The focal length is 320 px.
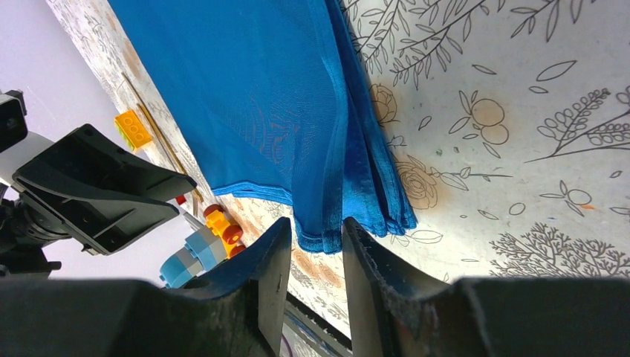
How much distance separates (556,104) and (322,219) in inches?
4.33

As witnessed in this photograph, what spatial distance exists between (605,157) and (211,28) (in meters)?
0.20

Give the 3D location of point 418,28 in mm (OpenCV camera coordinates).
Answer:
(33, -50, 104)

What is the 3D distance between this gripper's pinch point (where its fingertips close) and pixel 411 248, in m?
0.06

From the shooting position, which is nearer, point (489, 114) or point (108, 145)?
point (489, 114)

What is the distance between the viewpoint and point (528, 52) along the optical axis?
0.09 m

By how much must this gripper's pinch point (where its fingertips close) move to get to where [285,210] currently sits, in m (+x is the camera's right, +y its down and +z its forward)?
(-0.028, 0.006, 0.135)

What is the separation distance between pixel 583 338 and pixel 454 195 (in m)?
0.11

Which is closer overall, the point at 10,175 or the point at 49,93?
the point at 10,175

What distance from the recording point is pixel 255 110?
21.0 cm

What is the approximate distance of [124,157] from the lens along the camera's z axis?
12.12 inches

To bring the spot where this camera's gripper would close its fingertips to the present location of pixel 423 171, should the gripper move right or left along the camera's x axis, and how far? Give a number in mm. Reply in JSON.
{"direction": "right", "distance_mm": 46}

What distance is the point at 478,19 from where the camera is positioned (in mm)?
89

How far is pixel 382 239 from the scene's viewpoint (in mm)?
192

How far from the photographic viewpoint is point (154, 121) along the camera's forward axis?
48.1 cm

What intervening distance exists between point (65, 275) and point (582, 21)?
0.96 m

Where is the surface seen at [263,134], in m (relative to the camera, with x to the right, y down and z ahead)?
(-0.038, -0.032, 0.221)

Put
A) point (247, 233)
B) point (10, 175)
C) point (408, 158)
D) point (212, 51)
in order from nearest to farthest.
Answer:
point (408, 158) → point (212, 51) → point (10, 175) → point (247, 233)

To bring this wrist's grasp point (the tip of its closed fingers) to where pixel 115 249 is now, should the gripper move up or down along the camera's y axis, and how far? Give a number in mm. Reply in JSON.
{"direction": "down", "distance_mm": 44}

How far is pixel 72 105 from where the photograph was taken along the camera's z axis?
2.297 ft

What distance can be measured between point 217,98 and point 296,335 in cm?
47.3

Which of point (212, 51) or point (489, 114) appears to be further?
point (212, 51)

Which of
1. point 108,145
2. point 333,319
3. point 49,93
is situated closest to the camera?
point 108,145

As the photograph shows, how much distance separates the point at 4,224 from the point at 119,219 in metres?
0.13

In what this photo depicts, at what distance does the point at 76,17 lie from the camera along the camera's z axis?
486mm

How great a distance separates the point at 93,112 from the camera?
0.72 metres

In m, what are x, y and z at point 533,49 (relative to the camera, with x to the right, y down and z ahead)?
(0.057, -0.035, 0.084)
